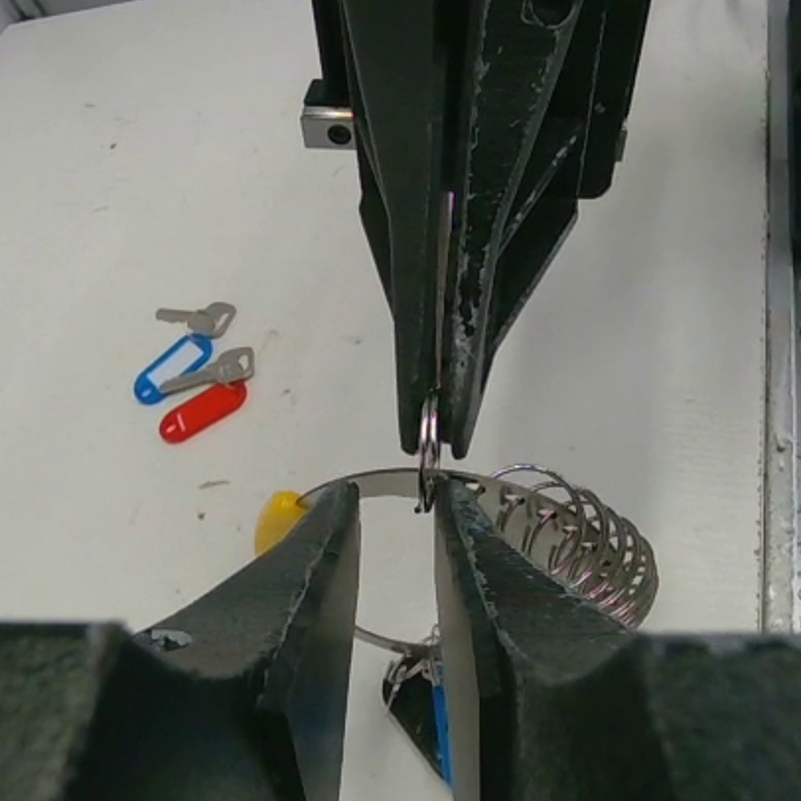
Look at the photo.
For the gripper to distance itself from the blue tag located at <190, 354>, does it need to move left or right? right
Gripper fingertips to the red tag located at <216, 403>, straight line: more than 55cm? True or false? false
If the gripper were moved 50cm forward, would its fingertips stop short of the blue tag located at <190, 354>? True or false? false
